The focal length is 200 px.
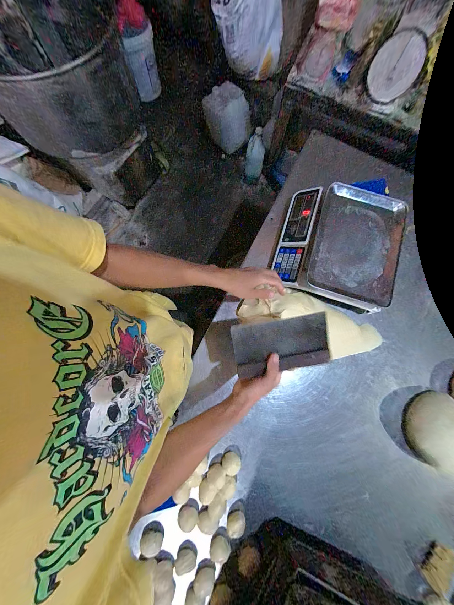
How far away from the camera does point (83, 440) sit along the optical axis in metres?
0.18

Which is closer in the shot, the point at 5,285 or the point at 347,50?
the point at 5,285

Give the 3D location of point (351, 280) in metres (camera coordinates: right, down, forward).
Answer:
(0.331, -0.058, 0.536)

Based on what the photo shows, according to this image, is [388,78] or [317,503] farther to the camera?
[388,78]

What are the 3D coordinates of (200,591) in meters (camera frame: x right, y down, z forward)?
(-0.064, 0.701, 0.488)

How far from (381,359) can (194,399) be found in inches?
22.43

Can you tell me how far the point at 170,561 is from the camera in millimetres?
502

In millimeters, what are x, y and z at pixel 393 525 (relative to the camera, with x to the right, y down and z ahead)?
(440, 589, 533)

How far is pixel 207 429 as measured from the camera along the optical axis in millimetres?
391

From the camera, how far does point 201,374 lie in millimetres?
595

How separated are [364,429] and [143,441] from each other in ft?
2.07

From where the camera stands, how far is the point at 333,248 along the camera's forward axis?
0.55 m

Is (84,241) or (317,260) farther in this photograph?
(317,260)

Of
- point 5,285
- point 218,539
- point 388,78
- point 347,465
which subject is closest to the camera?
point 5,285

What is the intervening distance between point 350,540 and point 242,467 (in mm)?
326

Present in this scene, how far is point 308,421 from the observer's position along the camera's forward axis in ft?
1.91

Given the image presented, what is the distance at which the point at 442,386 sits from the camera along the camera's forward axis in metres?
0.60

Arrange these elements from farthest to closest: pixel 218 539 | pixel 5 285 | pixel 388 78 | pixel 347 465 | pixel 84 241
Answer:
pixel 388 78 → pixel 347 465 → pixel 218 539 → pixel 84 241 → pixel 5 285

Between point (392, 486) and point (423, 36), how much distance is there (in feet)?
4.72

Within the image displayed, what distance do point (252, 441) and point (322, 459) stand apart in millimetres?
199

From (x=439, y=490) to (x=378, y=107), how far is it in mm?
1311

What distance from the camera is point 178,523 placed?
0.52 m

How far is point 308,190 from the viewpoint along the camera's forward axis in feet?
2.04
